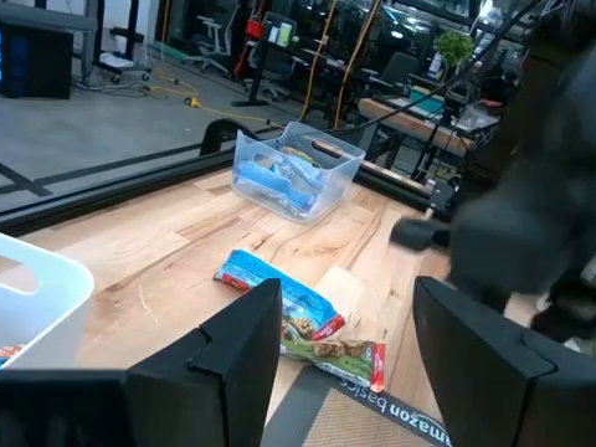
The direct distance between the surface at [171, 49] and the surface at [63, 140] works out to three hundred fourteen centimetres.
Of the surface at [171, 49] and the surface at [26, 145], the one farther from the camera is the surface at [171, 49].
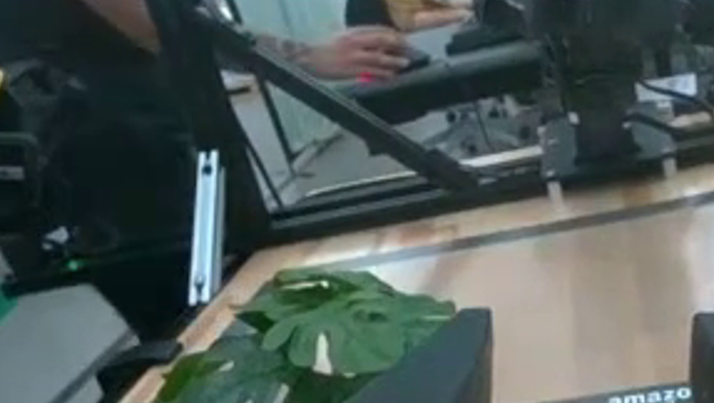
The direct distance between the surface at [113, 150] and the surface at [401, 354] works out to seventy-five centimetres.
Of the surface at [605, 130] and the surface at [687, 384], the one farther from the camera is the surface at [605, 130].
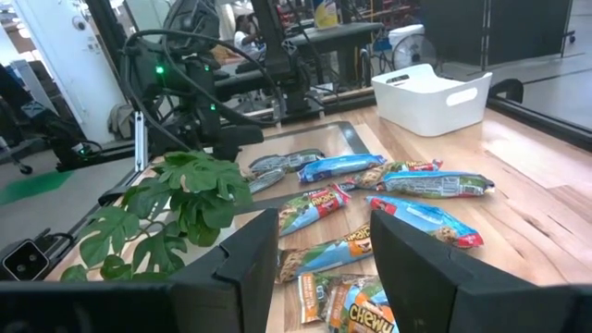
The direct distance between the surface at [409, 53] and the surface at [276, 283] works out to three hundred eighty centimetres.
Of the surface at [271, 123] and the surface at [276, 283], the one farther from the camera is the surface at [271, 123].
